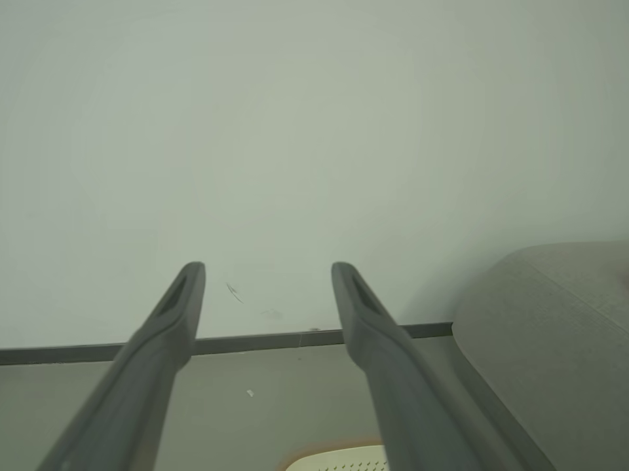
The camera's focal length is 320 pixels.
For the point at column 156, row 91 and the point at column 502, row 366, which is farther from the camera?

The point at column 502, row 366.

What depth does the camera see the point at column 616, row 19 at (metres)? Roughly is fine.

Around 0.52 meters.

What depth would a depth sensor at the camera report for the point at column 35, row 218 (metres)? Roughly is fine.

Around 0.47 meters.

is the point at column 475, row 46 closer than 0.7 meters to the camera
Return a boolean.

True

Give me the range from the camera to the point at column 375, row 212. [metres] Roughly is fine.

Around 0.62 meters.

